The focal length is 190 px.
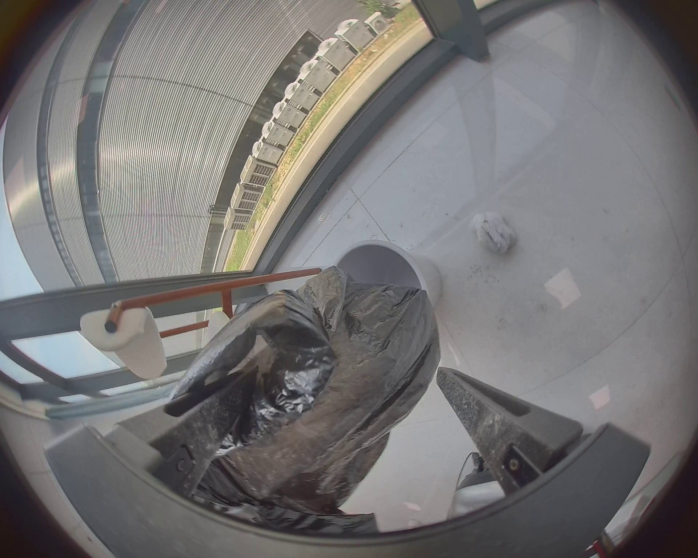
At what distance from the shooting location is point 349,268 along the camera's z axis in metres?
0.425

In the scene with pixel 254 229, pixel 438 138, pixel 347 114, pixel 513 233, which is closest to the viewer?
pixel 513 233

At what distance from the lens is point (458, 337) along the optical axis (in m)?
0.474

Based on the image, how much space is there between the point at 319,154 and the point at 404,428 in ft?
3.664

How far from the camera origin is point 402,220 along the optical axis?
21.42 inches

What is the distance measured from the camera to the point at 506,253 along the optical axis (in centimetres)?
37.8

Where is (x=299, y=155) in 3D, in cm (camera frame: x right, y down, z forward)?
(-18.4, -46.7, 62.1)

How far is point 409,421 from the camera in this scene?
586 millimetres

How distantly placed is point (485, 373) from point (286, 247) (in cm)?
95.0

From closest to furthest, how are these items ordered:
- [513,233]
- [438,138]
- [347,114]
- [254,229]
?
[513,233] → [438,138] → [347,114] → [254,229]

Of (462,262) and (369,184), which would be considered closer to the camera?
(462,262)

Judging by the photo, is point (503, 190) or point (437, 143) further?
point (437, 143)

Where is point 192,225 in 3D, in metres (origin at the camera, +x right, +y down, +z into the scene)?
(-0.628, -0.218, 0.613)

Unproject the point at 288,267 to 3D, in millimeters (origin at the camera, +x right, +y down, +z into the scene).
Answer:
(-300, -62, 926)

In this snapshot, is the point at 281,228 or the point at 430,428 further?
the point at 281,228

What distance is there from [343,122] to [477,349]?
85.1 cm

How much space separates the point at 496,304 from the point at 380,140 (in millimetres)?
621

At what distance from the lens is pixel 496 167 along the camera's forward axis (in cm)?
35.8

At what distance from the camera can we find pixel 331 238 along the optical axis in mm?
730

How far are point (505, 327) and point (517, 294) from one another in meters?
0.089

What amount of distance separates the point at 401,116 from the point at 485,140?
0.286 m

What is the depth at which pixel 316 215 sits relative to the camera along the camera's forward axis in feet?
2.531

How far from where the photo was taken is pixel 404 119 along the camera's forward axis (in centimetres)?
48.8
